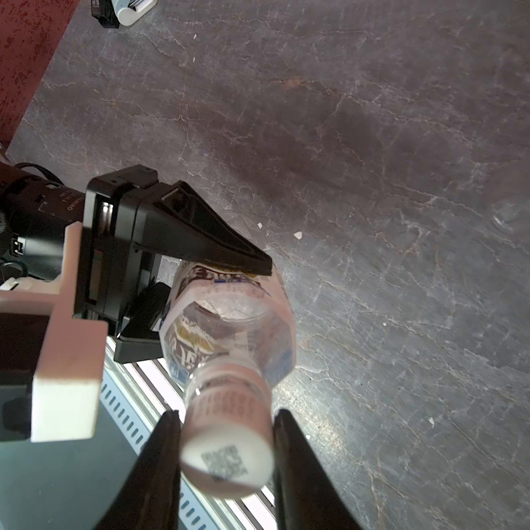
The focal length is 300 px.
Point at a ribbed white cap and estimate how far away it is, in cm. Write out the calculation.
Position in the image: (228, 429)
Edges: (182, 431), (272, 431)
Apparent span = 272 − 182 = 90 px
Physical span ≈ 2.7 cm
Distance = focal length × physical span / apparent span = 300 × 2.7 / 90 = 9.0 cm
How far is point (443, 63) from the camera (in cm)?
29.6
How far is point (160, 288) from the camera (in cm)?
22.6
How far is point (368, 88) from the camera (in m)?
0.32
